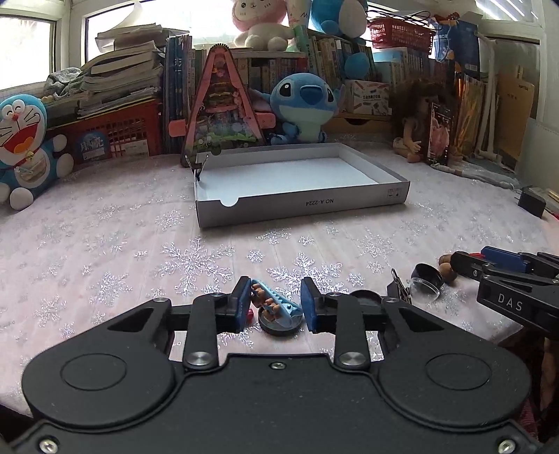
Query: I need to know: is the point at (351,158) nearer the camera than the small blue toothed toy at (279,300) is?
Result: no
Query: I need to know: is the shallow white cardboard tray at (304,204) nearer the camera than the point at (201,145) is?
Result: yes
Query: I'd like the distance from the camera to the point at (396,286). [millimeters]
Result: 203 millimeters
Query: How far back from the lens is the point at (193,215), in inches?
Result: 12.9 inches
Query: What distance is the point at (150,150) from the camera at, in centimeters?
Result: 55.5 centimeters
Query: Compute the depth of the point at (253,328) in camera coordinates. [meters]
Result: 0.184 meters
